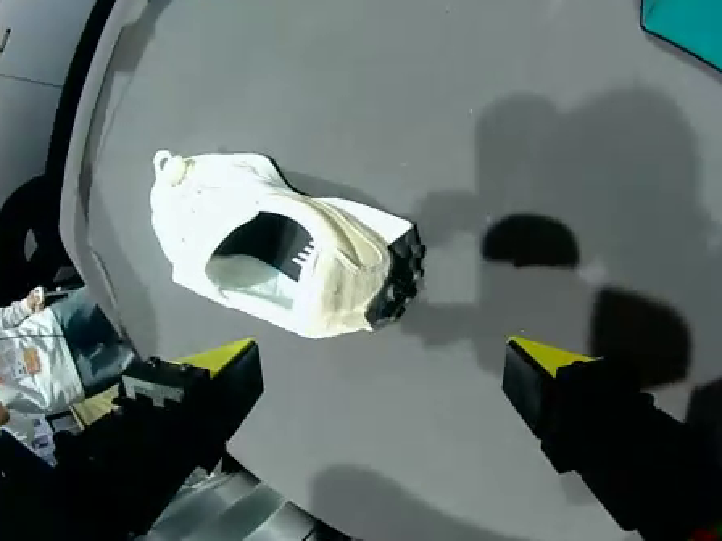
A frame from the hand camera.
If I drew a straight line from the shoe at (281, 256) to point (597, 206), how long would it be, in centimeters?

27.1

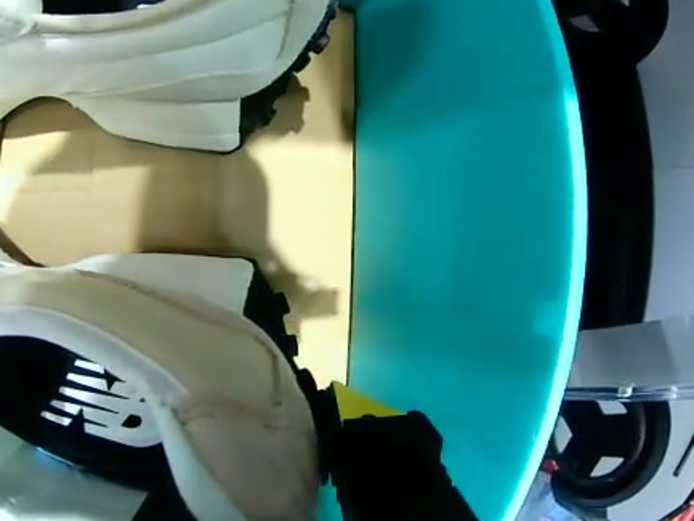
If I drew a straight line from point (244, 214) to point (294, 39), how long would it be, in centimeters?

9.5

